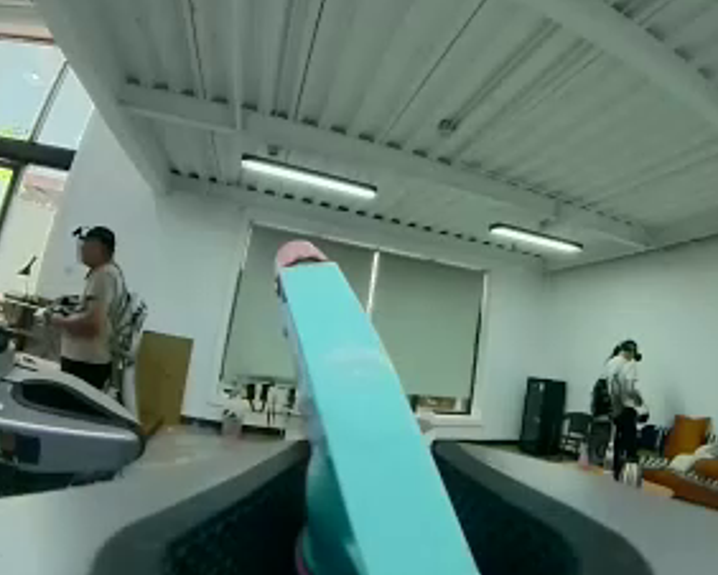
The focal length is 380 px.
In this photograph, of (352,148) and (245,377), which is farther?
(245,377)

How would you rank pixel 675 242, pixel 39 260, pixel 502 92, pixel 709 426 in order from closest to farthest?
pixel 502 92 → pixel 709 426 → pixel 675 242 → pixel 39 260

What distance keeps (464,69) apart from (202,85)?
6.355ft

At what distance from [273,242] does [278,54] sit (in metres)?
3.038

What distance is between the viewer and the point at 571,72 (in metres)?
1.880

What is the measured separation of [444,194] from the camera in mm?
4104

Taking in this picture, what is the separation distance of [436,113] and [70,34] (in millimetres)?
2507

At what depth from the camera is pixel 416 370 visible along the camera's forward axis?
17.527 feet

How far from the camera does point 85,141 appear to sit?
4378 mm

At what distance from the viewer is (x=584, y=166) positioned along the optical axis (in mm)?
2899

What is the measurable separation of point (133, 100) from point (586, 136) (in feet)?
11.603

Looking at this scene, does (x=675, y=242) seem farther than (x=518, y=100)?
Yes

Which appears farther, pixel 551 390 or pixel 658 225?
pixel 551 390

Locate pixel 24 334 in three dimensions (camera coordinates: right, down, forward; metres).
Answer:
(-3.574, 0.548, 3.430)

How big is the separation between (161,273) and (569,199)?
4772mm

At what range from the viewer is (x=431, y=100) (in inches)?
96.91

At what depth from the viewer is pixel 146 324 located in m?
4.437

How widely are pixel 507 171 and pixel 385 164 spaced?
3.716ft

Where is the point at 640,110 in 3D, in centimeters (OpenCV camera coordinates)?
(187.1, -116.5, 204.8)

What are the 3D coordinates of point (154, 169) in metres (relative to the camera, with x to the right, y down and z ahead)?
(-2.312, -1.299, 3.955)

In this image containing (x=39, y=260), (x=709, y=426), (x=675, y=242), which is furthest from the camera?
(x=39, y=260)

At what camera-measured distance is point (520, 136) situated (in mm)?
2679

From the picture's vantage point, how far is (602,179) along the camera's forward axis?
3.034 metres
